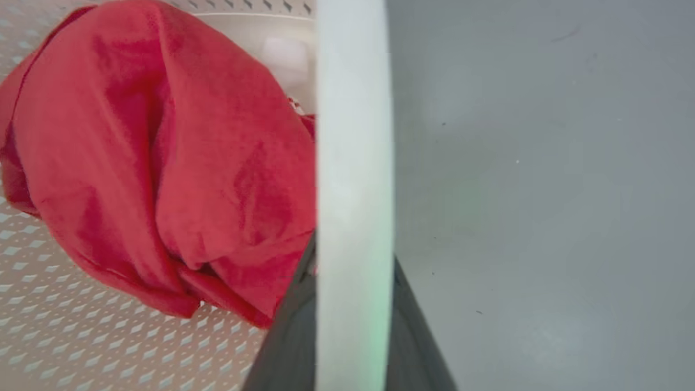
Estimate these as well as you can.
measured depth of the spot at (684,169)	8 inches
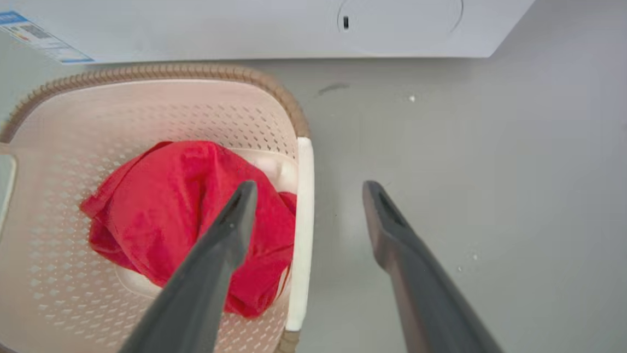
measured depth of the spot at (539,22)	14 inches
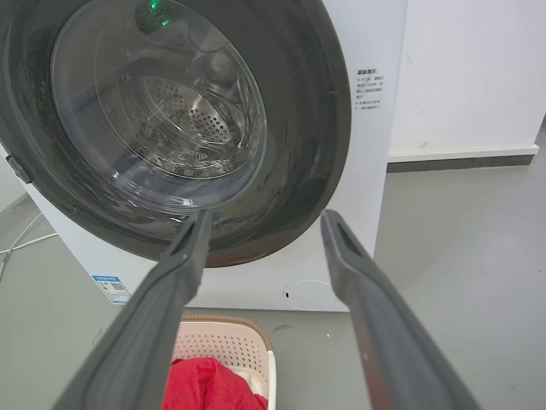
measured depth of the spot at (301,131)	13 inches
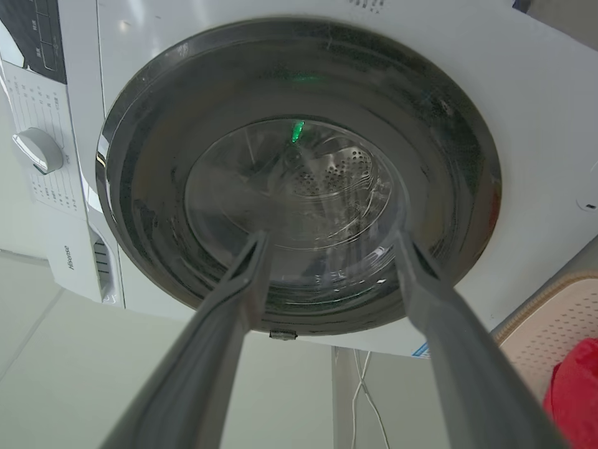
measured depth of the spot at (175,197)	16 inches
